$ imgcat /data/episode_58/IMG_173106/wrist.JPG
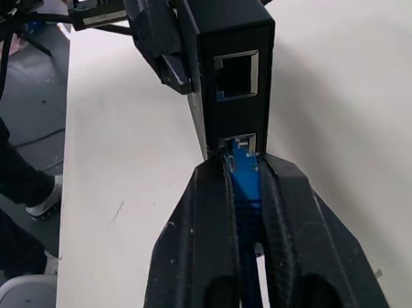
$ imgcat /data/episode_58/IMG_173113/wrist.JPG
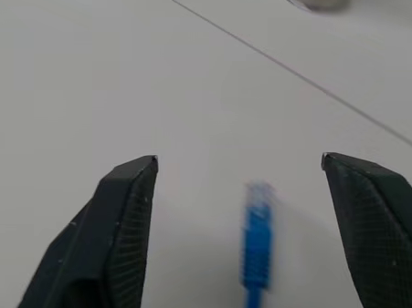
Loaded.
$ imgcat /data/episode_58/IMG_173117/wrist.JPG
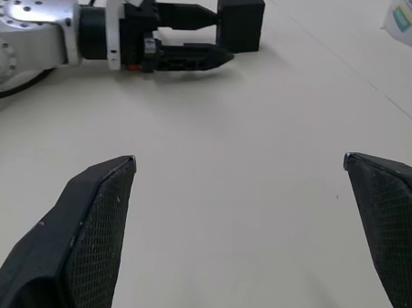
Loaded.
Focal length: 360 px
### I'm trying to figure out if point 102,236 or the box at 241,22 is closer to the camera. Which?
Point 102,236.

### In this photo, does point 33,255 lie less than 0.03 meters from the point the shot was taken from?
No.

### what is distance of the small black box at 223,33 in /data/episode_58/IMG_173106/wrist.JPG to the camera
About 0.081 meters.

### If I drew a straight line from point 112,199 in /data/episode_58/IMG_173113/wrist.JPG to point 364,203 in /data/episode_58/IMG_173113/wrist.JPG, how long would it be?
About 0.053 meters.

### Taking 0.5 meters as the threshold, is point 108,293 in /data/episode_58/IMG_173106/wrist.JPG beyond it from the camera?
No.

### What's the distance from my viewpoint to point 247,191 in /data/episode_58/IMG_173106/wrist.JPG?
About 0.085 meters.

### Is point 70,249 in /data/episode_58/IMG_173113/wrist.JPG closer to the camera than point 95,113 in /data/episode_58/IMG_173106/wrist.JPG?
Yes.

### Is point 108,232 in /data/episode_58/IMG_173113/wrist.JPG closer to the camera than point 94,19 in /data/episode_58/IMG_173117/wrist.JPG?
Yes.

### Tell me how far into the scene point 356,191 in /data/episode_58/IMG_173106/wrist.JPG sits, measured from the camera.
About 0.194 meters.

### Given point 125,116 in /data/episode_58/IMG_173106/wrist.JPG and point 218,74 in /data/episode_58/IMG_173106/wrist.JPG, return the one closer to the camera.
Point 218,74 in /data/episode_58/IMG_173106/wrist.JPG.

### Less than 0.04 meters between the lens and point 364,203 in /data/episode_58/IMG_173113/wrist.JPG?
No.

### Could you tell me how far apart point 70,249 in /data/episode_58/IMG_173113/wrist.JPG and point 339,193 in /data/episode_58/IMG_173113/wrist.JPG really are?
About 0.065 meters.

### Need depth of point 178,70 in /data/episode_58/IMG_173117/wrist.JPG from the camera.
About 0.330 meters.

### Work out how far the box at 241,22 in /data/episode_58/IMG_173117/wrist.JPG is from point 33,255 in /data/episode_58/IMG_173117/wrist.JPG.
About 0.331 meters.

